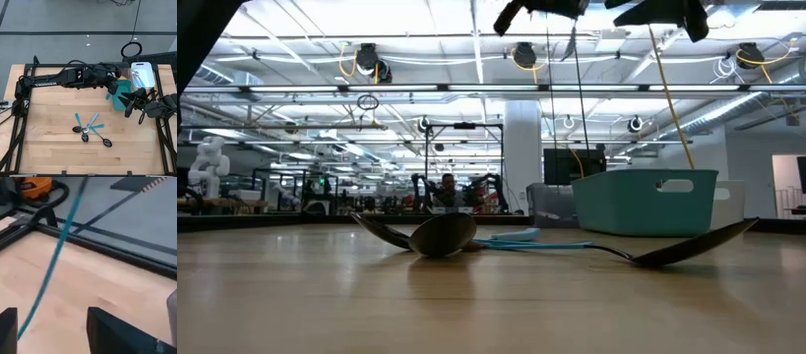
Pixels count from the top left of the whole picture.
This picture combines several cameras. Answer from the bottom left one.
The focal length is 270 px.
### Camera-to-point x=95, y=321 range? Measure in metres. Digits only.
0.098

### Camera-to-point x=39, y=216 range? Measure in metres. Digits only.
0.801

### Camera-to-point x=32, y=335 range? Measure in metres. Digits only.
0.464

